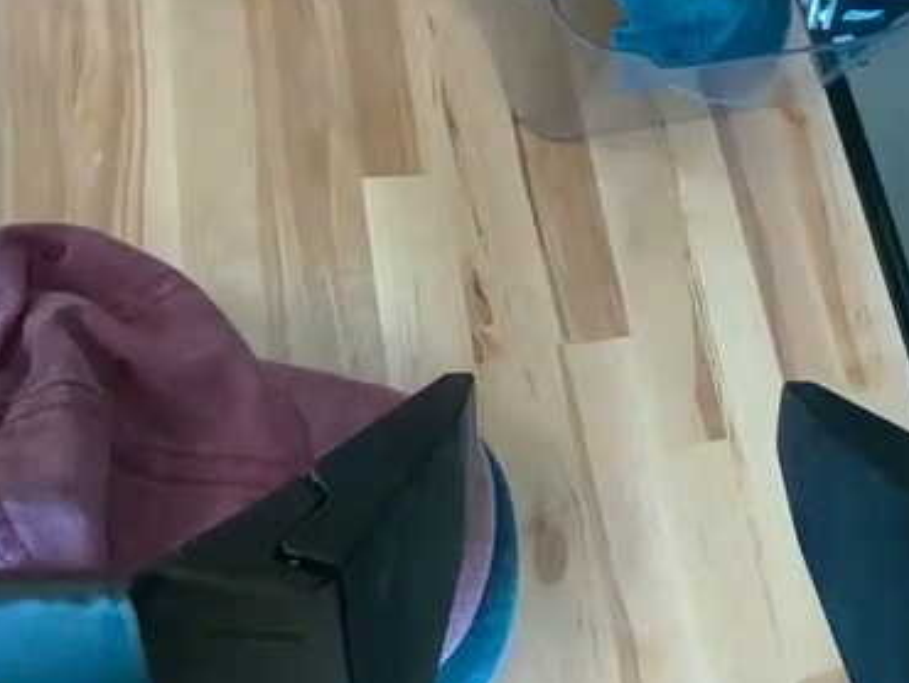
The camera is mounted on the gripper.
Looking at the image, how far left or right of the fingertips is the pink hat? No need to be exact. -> Approximately 18 centimeters left.
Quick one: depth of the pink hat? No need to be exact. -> The pink hat sits about 25 centimeters away.
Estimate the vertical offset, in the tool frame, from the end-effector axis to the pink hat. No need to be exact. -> Moving 7 centimeters down aligns it.
